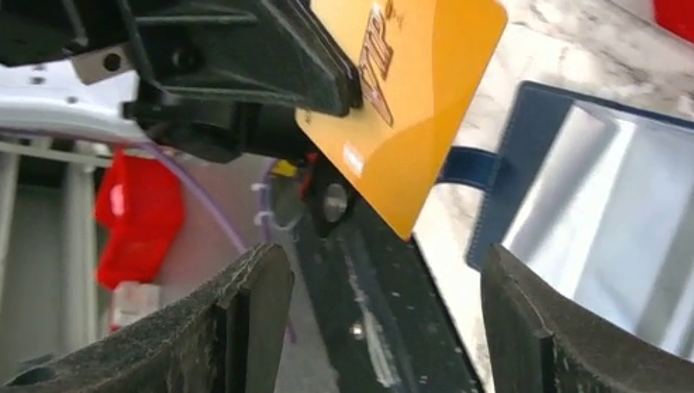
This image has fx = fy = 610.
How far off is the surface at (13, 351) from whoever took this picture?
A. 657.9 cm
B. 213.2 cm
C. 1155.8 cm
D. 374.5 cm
B.
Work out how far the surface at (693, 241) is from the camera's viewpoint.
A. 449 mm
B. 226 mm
B.
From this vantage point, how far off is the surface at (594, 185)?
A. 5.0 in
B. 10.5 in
B.
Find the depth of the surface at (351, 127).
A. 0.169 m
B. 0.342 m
A.
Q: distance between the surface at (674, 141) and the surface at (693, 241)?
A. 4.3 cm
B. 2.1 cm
A.
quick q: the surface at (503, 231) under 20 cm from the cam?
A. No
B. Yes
A.
